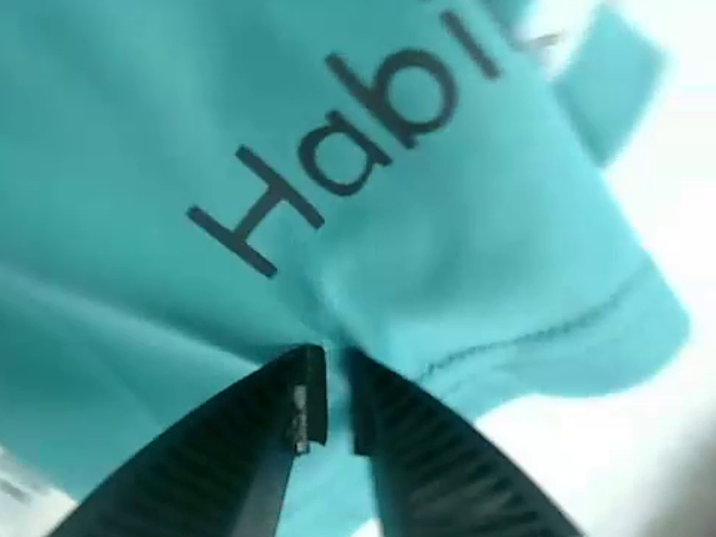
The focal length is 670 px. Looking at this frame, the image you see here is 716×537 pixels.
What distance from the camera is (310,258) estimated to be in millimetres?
142

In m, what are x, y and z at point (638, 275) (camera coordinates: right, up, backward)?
(0.061, -0.001, -0.145)

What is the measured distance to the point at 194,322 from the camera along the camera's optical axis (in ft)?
0.49

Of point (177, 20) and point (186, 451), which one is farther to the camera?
point (177, 20)

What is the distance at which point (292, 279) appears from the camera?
0.471ft

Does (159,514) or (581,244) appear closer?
(159,514)

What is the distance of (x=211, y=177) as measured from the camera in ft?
0.45

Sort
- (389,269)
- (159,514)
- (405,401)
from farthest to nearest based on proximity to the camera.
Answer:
(389,269) → (405,401) → (159,514)

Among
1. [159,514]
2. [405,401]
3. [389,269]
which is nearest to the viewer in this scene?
[159,514]

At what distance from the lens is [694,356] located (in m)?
0.15

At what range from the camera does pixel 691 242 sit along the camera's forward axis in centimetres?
14.4

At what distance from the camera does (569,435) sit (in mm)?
166

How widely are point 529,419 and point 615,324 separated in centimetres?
3.3

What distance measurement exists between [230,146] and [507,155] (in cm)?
5.5

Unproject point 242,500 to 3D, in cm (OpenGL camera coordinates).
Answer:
(-1.6, -3.2, -9.2)

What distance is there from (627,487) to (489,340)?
0.203 feet

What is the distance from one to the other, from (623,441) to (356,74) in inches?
4.36

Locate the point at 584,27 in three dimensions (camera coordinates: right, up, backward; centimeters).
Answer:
(4.3, 4.6, -12.7)

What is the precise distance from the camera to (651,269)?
14.5cm

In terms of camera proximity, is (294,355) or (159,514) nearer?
(159,514)

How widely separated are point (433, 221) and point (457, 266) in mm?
11

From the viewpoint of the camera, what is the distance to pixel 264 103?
131mm

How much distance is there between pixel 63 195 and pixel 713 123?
13.1 centimetres
